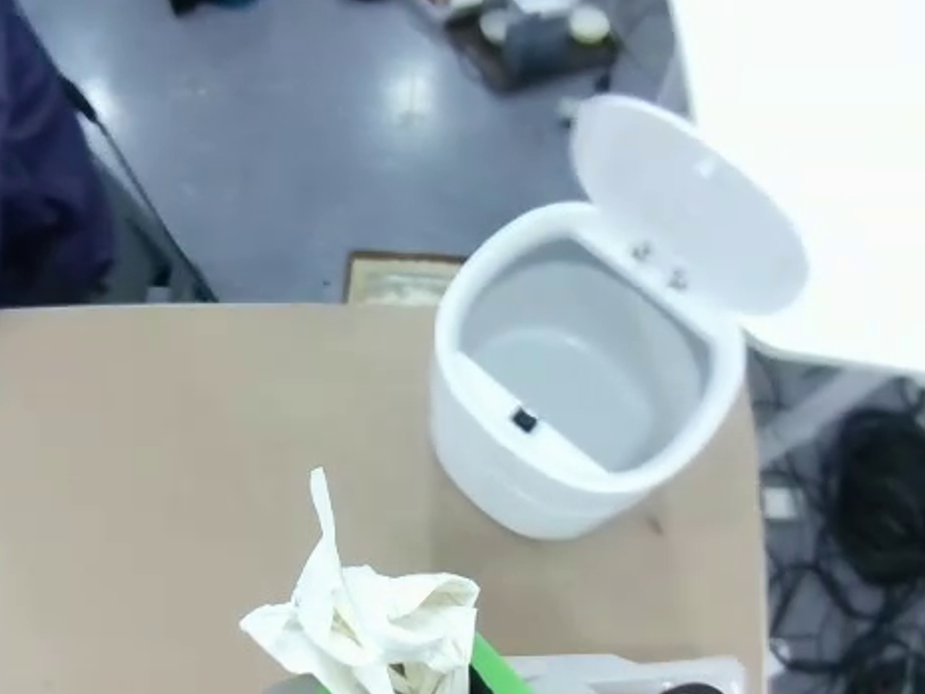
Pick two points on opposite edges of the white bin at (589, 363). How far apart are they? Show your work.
True span ≈ 13.4 cm
Opposite edges: (486, 243), (723, 419)
Span in the image = √((723 − 486)² + (419 − 243)²) = 295 px
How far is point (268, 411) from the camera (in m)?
0.440
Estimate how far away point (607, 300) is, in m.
0.400
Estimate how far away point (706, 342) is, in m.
0.326
